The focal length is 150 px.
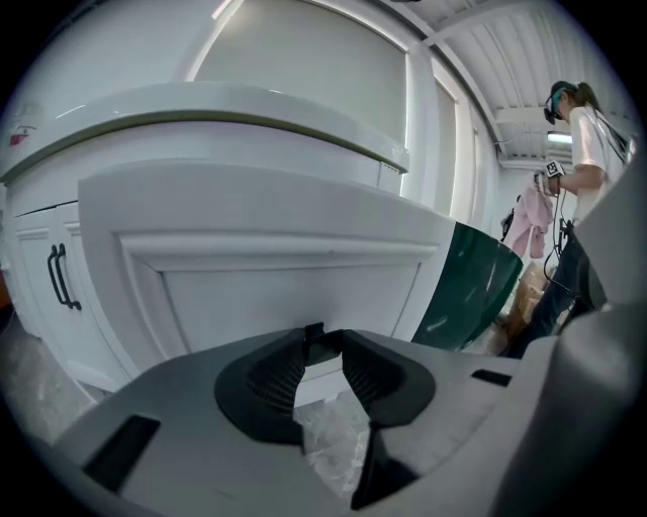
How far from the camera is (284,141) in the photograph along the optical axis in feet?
0.55

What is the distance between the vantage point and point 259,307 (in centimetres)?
8.5

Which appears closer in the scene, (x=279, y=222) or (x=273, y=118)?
(x=279, y=222)

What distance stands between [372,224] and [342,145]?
0.602ft

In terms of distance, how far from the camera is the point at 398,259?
10.7cm

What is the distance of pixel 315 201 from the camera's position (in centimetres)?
7.3

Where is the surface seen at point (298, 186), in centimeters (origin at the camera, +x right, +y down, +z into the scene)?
(-1.1, -3.4, 6.8)

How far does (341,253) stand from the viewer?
89 millimetres

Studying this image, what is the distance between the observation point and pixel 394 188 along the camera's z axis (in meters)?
0.26

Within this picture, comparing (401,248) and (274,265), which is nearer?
(274,265)

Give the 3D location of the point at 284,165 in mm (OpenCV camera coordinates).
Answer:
(-48, -118, 175)

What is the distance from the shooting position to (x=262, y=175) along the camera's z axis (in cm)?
6.1

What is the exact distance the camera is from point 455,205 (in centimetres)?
143.1

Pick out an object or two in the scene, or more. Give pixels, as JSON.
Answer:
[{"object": "small dark drawer handle", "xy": [313, 330]}]

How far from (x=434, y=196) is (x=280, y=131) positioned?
4.493 ft

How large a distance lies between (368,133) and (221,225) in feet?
0.85

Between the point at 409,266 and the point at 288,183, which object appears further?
the point at 409,266
